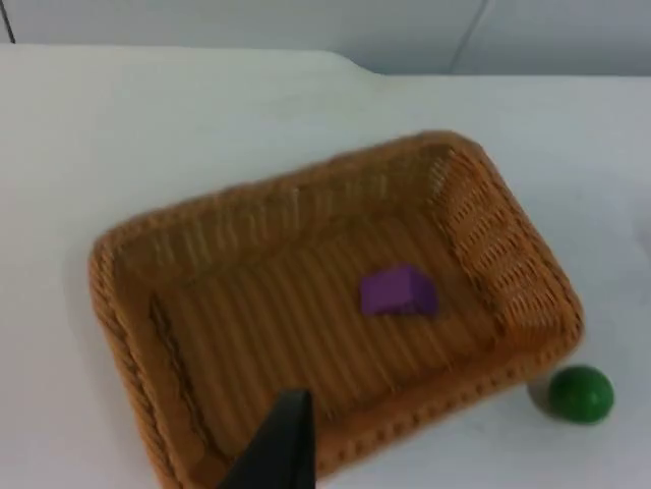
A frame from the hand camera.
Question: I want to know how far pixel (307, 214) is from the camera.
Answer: 0.488 m

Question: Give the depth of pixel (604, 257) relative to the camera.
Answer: 0.558 m

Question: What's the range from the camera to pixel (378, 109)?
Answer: 0.596 m

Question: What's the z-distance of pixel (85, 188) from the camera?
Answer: 0.501 m

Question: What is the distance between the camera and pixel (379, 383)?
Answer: 0.457 m

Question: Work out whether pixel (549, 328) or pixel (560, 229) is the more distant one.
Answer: pixel (560, 229)

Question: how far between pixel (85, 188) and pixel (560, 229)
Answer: 0.408 m

